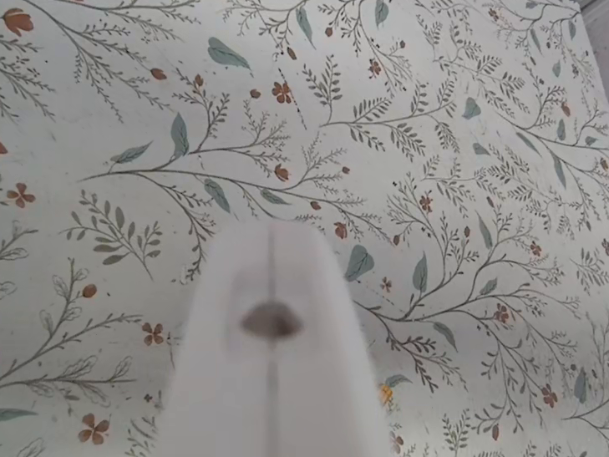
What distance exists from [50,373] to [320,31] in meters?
0.316

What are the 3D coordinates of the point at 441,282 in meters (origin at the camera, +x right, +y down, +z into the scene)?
(0.103, 0.041, 0.435)

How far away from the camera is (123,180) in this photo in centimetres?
31.2

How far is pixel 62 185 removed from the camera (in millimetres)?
291

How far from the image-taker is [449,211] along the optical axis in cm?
47.2

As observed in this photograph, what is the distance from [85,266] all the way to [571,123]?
0.562m

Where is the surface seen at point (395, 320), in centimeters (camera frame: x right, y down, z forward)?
(6.2, 6.2, 39.4)

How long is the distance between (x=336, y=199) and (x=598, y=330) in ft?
1.026

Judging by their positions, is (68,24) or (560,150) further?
(560,150)

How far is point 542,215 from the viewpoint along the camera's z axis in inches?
21.72

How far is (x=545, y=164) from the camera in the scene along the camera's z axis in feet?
1.929

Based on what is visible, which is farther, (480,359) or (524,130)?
(524,130)

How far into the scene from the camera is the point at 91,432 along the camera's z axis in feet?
0.838

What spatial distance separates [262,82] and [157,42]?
7.6 cm

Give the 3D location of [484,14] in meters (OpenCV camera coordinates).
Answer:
(0.183, -0.204, 0.616)

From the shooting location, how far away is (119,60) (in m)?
0.338

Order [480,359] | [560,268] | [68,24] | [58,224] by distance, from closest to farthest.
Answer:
[58,224], [68,24], [480,359], [560,268]

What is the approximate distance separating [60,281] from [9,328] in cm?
3.2

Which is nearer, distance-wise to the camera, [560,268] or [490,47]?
[560,268]

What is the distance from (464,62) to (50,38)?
1.266 ft

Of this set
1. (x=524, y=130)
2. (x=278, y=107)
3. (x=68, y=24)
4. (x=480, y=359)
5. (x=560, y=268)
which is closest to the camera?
(x=68, y=24)

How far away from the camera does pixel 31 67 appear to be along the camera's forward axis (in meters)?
0.305

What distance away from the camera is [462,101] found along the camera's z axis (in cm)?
53.8
